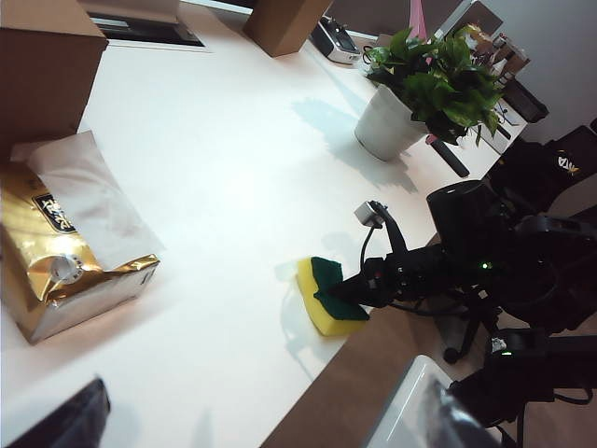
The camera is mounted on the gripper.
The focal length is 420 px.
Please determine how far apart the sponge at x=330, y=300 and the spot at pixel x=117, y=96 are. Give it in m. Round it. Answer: Roughly 0.39 m in a straight line.
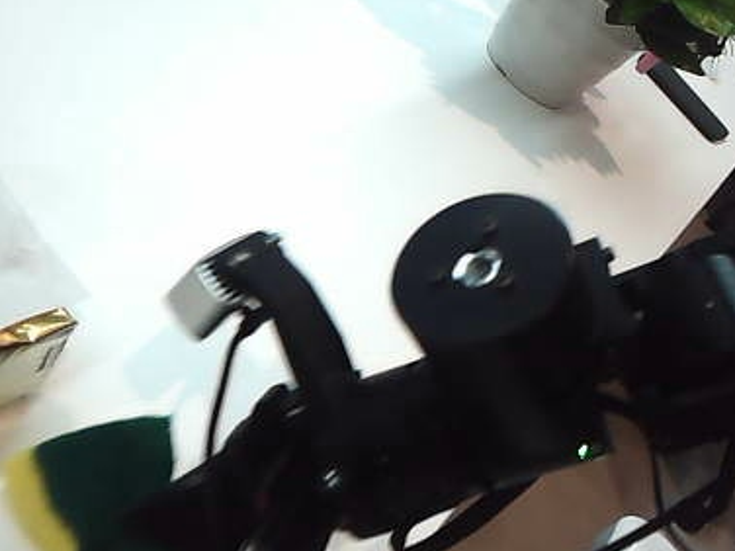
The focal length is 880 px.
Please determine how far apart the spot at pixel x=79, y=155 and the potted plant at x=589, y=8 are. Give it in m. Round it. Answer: Roughly 0.54 m in a straight line.
